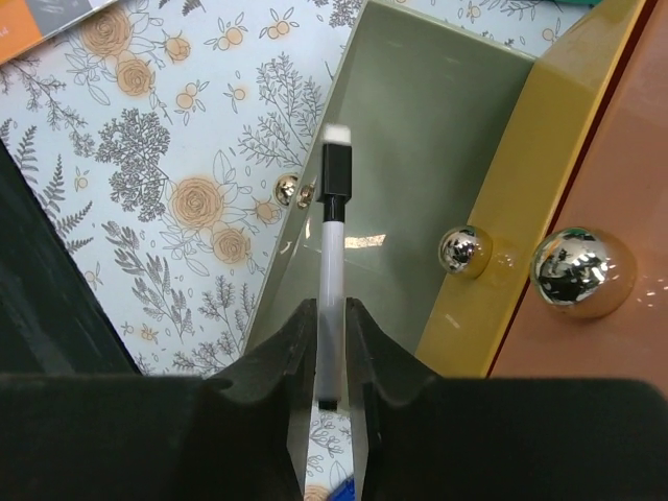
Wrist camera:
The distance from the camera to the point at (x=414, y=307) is 281 mm.
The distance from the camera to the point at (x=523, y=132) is 185 mm.
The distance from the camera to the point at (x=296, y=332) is 106 mm.
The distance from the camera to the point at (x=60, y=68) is 309 mm.
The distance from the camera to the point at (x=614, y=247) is 95 mm.
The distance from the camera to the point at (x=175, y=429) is 32 mm.
